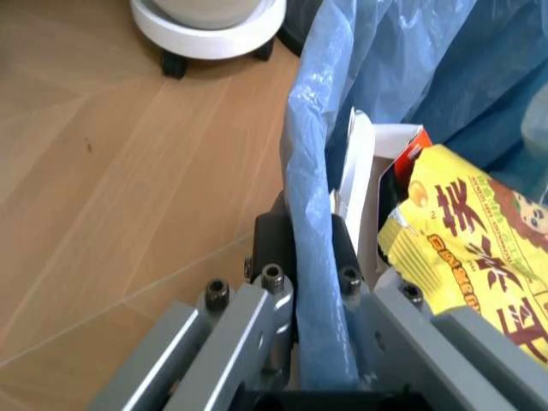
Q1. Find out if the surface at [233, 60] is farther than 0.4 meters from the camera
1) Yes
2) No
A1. 1) Yes

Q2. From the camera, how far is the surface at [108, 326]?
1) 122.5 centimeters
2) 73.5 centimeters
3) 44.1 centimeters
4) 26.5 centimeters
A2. 3) 44.1 centimeters

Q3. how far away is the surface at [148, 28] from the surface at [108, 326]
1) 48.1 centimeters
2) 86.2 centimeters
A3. 1) 48.1 centimeters

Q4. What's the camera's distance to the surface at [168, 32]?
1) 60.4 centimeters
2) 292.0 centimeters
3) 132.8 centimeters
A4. 1) 60.4 centimeters

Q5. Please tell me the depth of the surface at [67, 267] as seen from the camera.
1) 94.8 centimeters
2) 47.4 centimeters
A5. 2) 47.4 centimeters

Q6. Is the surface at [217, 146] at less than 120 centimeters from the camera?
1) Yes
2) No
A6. 1) Yes

